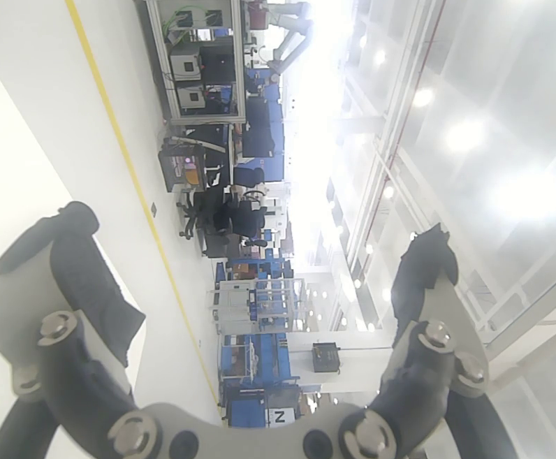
The camera sees pixel x=496, y=267 at a depth of 5.2 m.
Straight-line distance, pixel x=392, y=154 to pixel x=496, y=267: 2.9 m.
The camera sees pixel x=330, y=130 at a depth of 6.8 m.
The distance from pixel x=158, y=222 to pixel x=243, y=387 is 4.4 m.
